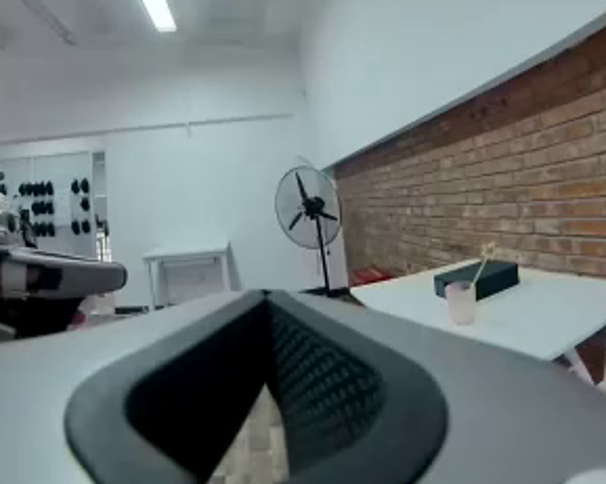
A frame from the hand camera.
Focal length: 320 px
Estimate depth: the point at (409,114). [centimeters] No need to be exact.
142 cm, roughly.
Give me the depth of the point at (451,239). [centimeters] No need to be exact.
The depth is 157 cm.
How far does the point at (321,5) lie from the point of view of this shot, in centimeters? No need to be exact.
I'd estimate 220 cm.
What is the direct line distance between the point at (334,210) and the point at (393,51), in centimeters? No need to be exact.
It's about 176 cm.
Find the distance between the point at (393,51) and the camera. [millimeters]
1403 mm.
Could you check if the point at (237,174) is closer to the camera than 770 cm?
Yes
